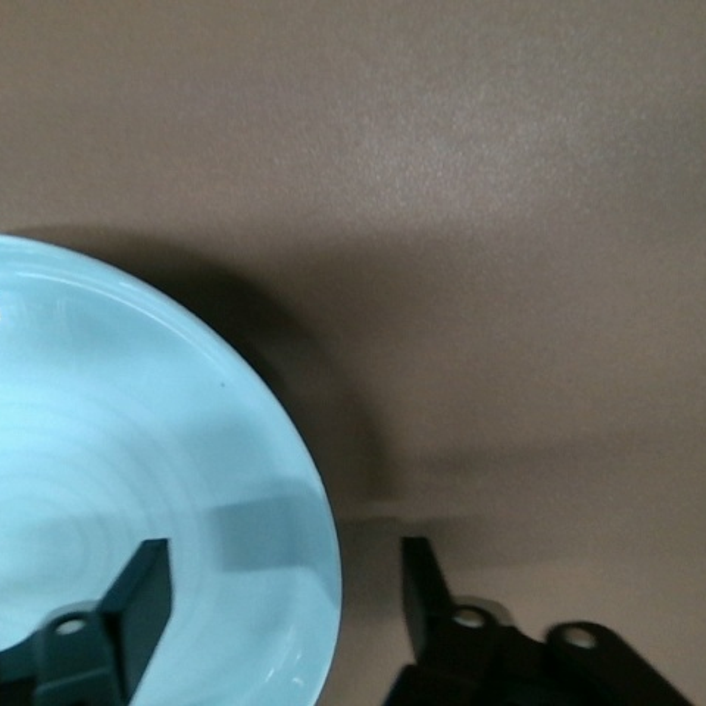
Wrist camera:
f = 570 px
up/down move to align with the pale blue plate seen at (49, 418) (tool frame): 4.1 cm up
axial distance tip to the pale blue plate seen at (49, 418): 0.7 cm
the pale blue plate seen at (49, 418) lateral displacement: 6.9 cm to the left
